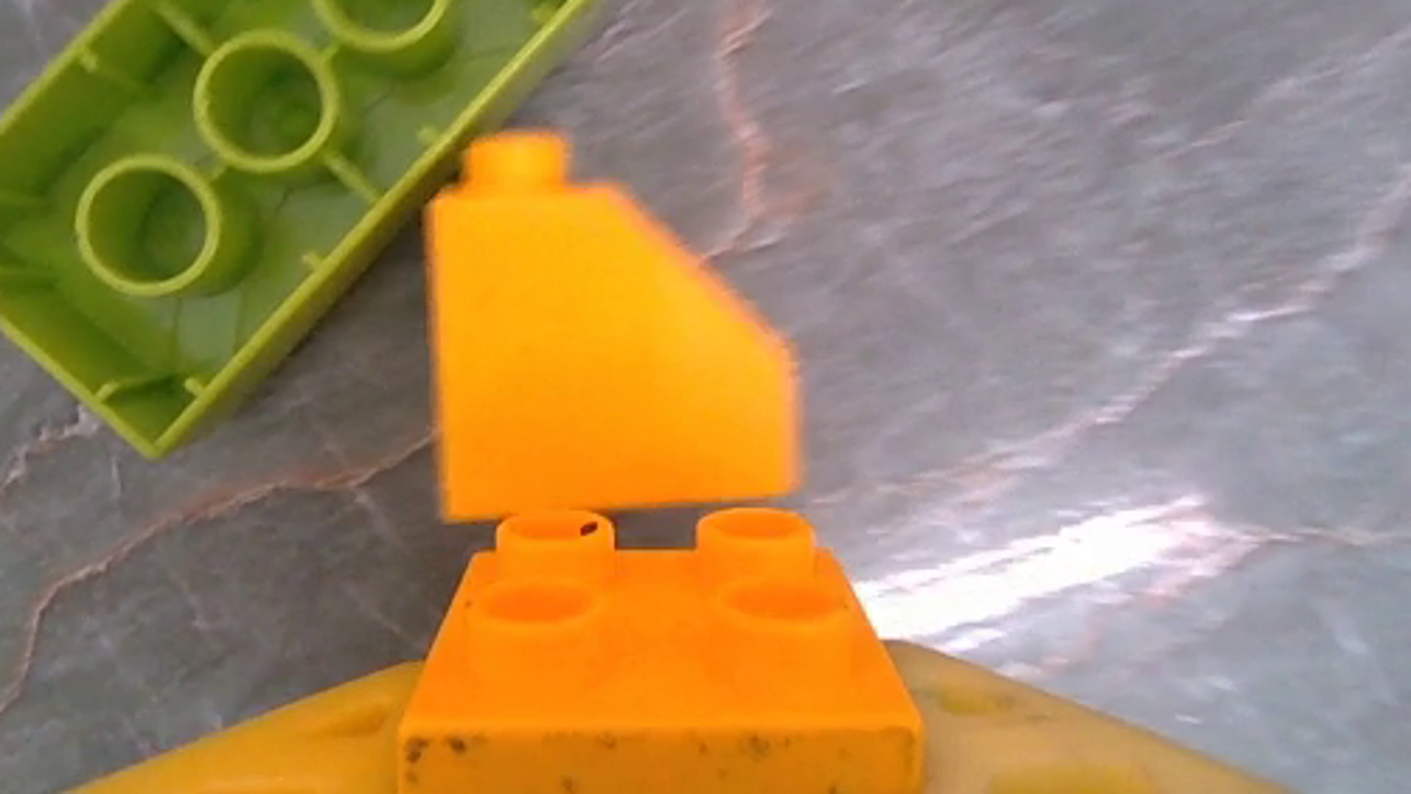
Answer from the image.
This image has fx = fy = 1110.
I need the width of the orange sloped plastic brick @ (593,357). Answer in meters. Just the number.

0.030

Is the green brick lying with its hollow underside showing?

Yes, its underside is showing

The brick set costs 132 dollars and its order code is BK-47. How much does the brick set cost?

The brick set costs 132 dollars.

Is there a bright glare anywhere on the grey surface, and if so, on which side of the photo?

Yes, on the right side

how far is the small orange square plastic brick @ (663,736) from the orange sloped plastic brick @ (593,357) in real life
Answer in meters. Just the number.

0.049

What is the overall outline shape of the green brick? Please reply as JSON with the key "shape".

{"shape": "rectangular"}

